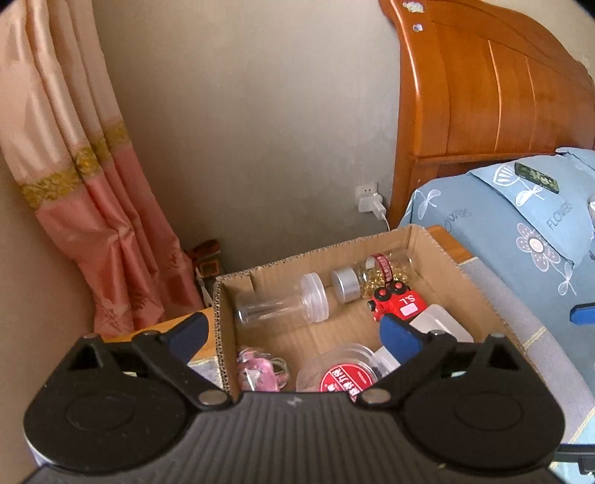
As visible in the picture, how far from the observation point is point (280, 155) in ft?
2.56

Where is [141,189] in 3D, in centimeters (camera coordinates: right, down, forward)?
(-33.0, -13.0, 52.3)

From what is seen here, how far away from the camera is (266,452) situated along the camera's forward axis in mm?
44

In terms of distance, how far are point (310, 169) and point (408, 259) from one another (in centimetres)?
56.4

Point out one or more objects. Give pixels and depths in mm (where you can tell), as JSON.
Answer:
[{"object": "red-lidded clear tub", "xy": [344, 376]}, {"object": "clear jar", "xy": [283, 303]}, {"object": "cardboard box", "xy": [439, 253], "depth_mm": 287}]

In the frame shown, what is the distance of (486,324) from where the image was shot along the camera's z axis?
0.725ft

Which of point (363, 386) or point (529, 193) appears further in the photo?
point (529, 193)

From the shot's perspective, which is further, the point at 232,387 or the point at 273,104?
the point at 273,104

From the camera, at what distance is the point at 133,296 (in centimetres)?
51.5

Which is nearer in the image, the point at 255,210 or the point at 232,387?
the point at 232,387

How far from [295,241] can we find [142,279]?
59.1cm

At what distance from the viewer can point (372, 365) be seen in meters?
0.21

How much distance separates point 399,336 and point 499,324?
17.7cm

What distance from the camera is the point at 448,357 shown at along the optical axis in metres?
0.08

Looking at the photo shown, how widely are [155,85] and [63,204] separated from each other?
40.1 centimetres

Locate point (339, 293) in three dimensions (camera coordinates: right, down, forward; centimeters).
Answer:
(5.0, 4.8, 30.6)

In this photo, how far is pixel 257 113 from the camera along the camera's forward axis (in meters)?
0.68

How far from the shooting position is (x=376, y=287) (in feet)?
0.98
